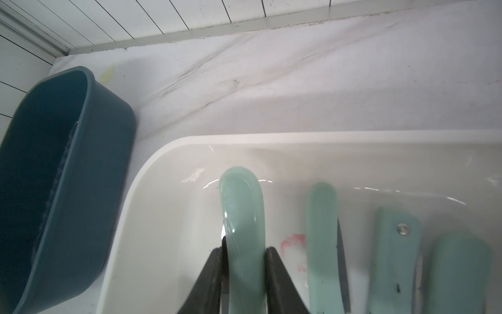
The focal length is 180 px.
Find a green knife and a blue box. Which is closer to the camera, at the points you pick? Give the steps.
Green knife: at (240, 201), depth: about 9.0 cm
Blue box: at (89, 81), depth: about 18.2 cm
Depths: 9.0 < 18.2
Closer to the camera: green knife
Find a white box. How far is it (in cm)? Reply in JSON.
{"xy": [271, 137], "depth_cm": 9.9}
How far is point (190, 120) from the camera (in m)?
0.209
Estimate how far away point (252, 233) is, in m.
0.088
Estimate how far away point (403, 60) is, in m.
0.147
